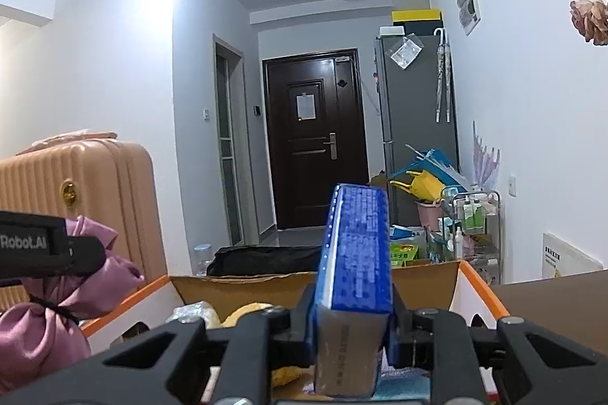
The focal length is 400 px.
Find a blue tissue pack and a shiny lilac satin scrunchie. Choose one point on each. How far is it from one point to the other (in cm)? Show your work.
Blue tissue pack: pixel (354, 299), depth ≈ 11.3 cm
Shiny lilac satin scrunchie: pixel (31, 342), depth ≈ 12.7 cm
Offset in the image plane ≈ 15.2 cm
Depth offset = 12.7 - 11.3 = 1.4 cm
Distance = √(offset in the image plane² + depth offset²) = √(15.2² + 1.4²) = 15.3 cm
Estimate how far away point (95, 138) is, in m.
0.44
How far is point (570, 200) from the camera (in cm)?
110.3
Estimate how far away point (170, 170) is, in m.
2.56
